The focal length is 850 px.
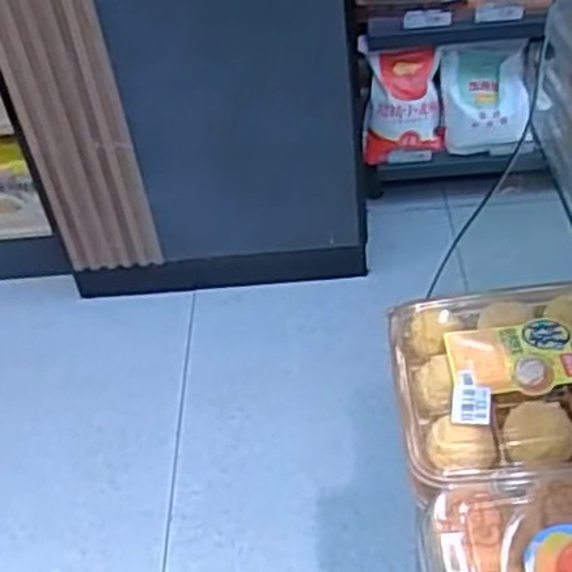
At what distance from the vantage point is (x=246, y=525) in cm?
142.9

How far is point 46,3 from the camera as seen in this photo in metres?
1.491

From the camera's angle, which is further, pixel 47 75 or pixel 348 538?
pixel 47 75

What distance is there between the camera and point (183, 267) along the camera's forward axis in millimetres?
1802

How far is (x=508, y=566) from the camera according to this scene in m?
0.577

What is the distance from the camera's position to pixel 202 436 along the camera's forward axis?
1.573 meters

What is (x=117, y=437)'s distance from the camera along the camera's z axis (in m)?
1.593

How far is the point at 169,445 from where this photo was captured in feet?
5.143

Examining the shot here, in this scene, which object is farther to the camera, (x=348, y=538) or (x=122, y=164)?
(x=122, y=164)

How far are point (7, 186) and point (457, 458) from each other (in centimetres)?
138.0

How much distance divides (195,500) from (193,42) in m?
0.918

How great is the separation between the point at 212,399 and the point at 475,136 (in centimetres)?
78.7

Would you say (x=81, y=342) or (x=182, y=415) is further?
(x=81, y=342)

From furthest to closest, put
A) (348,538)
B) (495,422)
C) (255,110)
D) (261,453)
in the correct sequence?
(255,110), (261,453), (348,538), (495,422)

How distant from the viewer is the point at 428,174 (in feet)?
6.198

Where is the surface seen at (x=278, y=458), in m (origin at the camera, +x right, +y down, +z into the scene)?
(-0.014, 0.306, 1.502)

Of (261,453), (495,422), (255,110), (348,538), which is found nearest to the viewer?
(495,422)

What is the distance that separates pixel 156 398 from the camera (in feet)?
5.444

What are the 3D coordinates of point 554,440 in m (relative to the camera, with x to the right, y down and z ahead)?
(0.209, 0.121, 0.653)

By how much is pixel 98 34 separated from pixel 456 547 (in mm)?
1206

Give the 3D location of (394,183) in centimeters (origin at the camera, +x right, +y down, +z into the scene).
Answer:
(24.7, -23.2, 192.0)

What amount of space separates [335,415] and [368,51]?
0.766 metres

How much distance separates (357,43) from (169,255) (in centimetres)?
59.5
